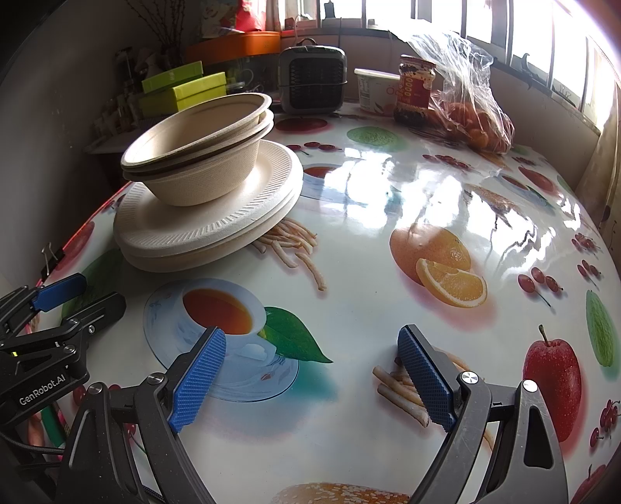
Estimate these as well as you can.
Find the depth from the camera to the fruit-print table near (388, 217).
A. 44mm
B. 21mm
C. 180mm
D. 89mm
C
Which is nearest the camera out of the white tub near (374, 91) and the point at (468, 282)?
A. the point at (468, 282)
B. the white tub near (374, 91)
A
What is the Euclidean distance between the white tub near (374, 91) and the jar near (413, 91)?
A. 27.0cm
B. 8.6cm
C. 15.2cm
B
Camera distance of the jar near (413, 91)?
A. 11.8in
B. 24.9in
A
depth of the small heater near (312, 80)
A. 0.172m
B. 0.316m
B
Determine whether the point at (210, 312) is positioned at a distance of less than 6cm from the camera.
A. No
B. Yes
A
